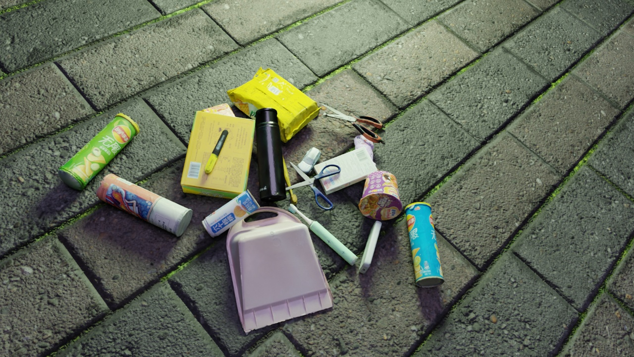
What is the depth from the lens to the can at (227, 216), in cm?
109.7
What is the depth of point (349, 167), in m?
1.239
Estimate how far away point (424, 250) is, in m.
1.133
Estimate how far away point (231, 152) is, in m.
1.135
